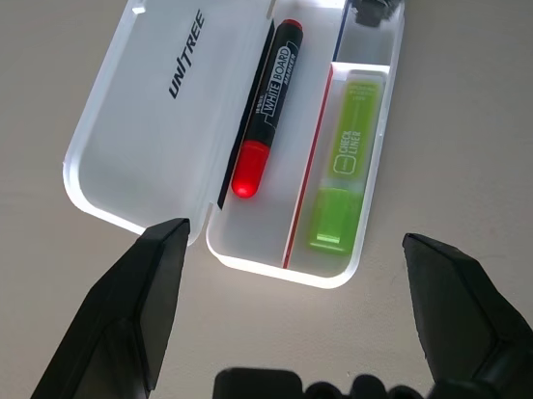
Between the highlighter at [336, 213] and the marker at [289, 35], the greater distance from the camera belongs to the marker.
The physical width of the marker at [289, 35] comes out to 1.6 cm.
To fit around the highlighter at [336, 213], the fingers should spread 2.3 cm.
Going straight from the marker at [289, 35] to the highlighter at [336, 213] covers 12.9 cm.
